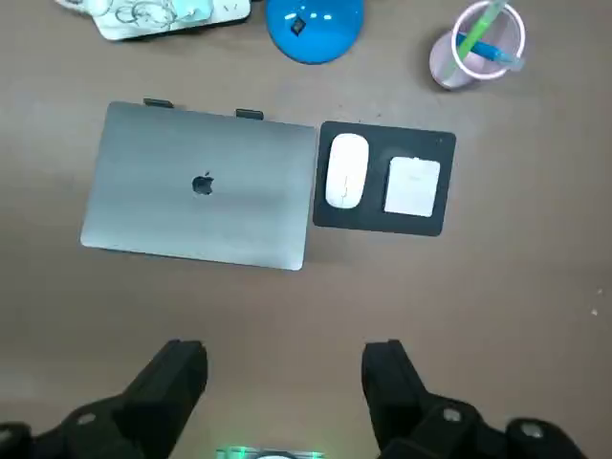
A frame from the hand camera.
Suppose a fan blew on the silver laptop from the side that faces the centre of the picture. Which way would it get pushed, right or left?
Options: left | right
Answer:
left
As the camera sees it, on which side, left or right, is the silver laptop free to be touched without a sideways swipe also catching the blue lamp?
Options: right | left
Answer:
left
A slot cut to match the width of the phone is used for the silver laptop. Is the slot too wide or too narrow for it?
Options: too wide | too narrow
Answer:
too narrow
Moving sideways, through which edge could the phone leave the frame only after the longer trip: left or right?
Options: left | right
Answer:
left
Taking image rows numbered from the top, is the row of the blue lamp minus the row of the phone positive or negative?
Options: positive | negative
Answer:
negative
Would the white power strip have to move leftward in the picture to reach its centre?
Options: no | yes
Answer:
no
